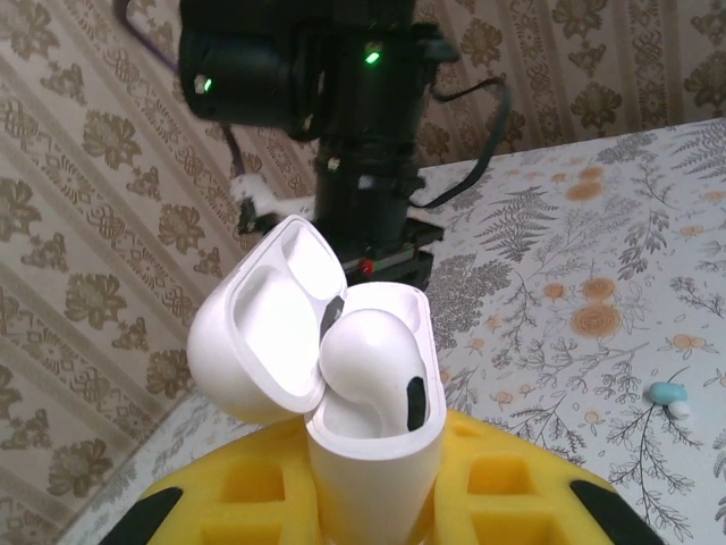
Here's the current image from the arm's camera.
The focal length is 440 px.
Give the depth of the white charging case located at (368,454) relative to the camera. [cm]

5.8 cm

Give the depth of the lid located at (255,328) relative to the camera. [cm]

6.4 cm

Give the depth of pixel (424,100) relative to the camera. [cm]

23.5 cm

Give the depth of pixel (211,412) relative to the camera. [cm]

51.9 cm

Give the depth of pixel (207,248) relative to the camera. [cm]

63.2 cm

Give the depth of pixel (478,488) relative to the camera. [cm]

6.9 cm

